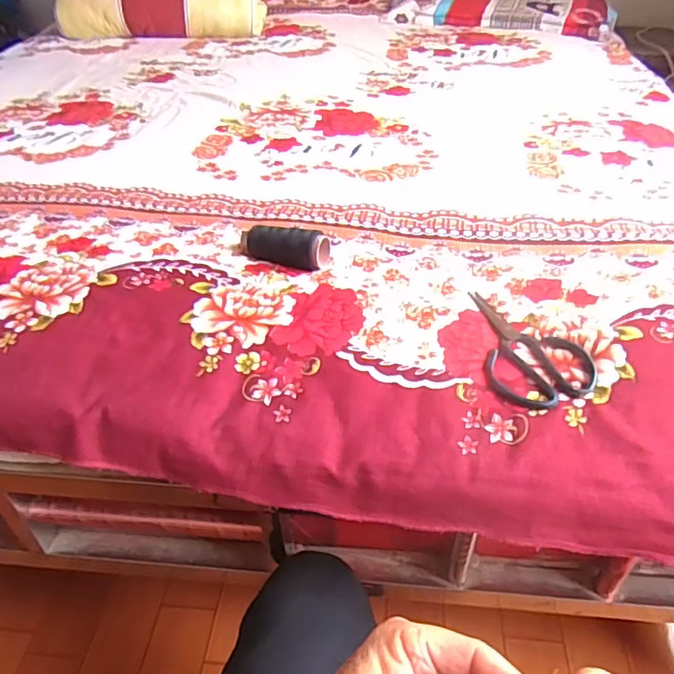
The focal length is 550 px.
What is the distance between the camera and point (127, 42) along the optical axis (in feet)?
5.256

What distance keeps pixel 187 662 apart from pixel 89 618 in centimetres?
19.6

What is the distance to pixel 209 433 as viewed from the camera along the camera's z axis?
1.736ft

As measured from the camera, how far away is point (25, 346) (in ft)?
1.950

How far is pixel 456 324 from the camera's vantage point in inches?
23.76

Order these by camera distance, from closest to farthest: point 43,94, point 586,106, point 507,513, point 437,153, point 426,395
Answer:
1. point 507,513
2. point 426,395
3. point 437,153
4. point 586,106
5. point 43,94

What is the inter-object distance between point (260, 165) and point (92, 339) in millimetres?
483

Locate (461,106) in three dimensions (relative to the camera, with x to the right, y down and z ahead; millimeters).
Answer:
(269, -499, 1197)

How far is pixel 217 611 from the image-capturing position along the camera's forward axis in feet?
3.183

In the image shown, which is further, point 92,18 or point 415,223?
point 92,18

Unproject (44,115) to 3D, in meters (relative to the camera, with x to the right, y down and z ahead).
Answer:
(-0.627, -0.475, 1.185)

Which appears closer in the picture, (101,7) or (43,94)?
(43,94)

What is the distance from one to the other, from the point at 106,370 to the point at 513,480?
1.349ft

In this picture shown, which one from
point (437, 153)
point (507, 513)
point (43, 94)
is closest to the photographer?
point (507, 513)

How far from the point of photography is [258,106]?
1178 mm

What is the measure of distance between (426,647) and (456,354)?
353 mm

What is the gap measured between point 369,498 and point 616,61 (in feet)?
4.680

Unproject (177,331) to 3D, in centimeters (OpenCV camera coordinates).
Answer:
(-17.2, -0.6, 59.6)

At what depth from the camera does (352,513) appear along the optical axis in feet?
1.674

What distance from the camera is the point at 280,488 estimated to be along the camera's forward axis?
1.691 feet

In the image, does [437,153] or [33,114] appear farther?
[33,114]

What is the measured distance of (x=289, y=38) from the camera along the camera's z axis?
157.4 cm

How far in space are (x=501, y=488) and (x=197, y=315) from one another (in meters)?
0.359
